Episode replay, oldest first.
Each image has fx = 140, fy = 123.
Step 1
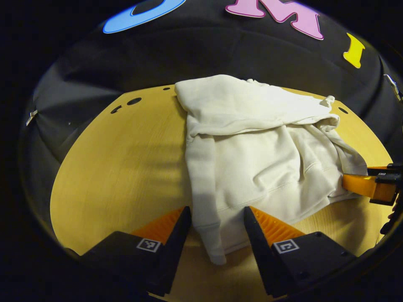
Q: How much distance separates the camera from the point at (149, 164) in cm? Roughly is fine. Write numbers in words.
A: Nineteen centimetres
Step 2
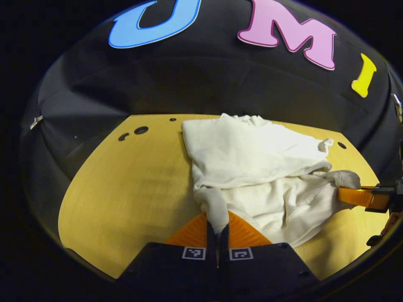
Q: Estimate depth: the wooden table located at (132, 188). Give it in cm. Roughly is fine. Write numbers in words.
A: Twenty-four centimetres
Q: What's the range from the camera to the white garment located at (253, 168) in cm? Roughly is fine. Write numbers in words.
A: Twenty-three centimetres
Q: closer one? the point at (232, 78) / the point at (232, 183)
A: The point at (232, 183)
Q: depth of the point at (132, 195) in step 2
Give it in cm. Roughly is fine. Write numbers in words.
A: Twenty-two centimetres
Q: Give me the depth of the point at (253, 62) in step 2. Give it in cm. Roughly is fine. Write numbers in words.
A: Twenty-eight centimetres
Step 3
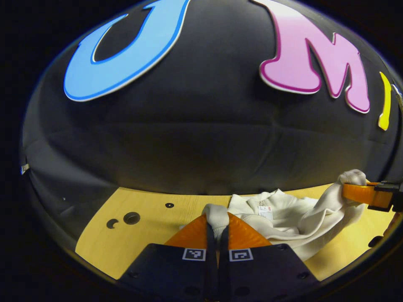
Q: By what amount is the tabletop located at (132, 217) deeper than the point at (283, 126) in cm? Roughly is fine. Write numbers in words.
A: Eleven centimetres
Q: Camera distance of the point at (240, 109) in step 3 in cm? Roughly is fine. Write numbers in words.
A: Eighteen centimetres
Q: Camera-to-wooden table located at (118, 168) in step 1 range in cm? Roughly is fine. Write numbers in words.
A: Nineteen centimetres
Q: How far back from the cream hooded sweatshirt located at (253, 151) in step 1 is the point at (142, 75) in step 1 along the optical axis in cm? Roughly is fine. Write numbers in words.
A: Twenty-two centimetres
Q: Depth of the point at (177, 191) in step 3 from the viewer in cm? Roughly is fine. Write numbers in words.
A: Thirty-seven centimetres
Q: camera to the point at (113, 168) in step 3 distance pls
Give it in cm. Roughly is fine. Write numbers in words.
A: Thirty-one centimetres
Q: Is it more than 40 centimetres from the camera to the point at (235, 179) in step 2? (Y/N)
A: N
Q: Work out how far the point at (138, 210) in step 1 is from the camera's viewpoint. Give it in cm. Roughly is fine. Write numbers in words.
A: Fourteen centimetres
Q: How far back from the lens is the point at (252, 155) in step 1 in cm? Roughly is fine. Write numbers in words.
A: Seventeen centimetres
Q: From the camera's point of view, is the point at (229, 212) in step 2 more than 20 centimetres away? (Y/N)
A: N
